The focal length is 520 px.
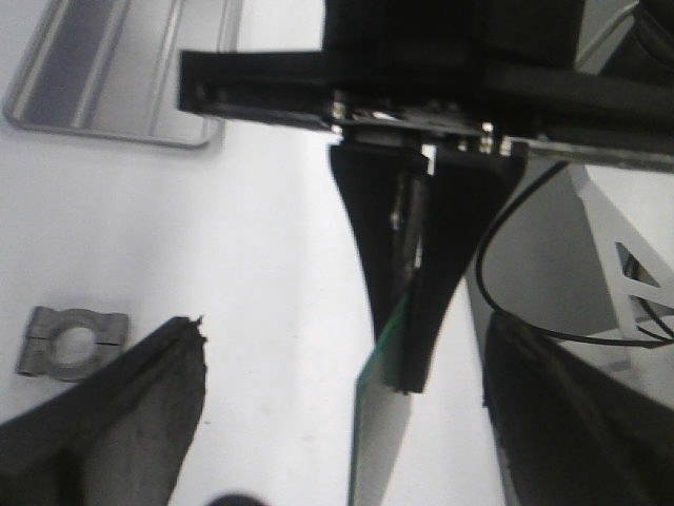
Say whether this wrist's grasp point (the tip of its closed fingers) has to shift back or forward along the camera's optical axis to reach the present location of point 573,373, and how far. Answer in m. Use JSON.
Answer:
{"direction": "back", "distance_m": 0.025}

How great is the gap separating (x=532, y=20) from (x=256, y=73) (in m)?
0.077

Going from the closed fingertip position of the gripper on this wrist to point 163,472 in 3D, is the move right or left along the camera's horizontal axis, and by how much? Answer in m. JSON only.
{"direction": "left", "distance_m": 0.033}

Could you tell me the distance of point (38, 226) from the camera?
12.54 inches

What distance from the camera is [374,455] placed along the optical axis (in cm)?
15.3

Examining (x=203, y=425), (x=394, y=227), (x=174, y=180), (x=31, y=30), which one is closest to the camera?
(x=394, y=227)

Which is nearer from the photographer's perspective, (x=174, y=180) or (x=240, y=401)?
(x=240, y=401)

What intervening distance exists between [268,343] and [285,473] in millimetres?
71

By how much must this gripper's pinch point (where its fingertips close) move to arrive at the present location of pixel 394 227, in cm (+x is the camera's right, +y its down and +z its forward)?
(1.8, -3.4, 4.6)

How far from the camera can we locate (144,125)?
37.5 centimetres

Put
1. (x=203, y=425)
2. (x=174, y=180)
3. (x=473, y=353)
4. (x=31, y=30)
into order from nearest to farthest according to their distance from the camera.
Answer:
(x=203, y=425) < (x=473, y=353) < (x=174, y=180) < (x=31, y=30)

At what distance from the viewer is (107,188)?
1.124ft

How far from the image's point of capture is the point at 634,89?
13.8cm

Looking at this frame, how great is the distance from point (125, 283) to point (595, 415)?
0.287 m

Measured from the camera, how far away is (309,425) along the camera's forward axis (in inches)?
11.39

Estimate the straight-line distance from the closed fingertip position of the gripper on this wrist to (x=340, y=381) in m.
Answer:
0.197

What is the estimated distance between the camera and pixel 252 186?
36.8 centimetres

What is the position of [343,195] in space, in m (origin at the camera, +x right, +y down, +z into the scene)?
(0.002, -0.012, 0.166)

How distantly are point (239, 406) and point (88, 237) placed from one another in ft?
0.459

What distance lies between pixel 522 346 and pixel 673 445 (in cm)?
3.4

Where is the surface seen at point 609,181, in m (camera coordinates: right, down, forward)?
(0.223, -0.041, 0.430)

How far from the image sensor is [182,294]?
1.036 feet

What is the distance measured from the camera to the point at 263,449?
0.279 m

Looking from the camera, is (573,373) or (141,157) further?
(141,157)

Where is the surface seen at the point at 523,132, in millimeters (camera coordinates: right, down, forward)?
(53, -28, 148)

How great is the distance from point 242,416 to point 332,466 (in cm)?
5.5
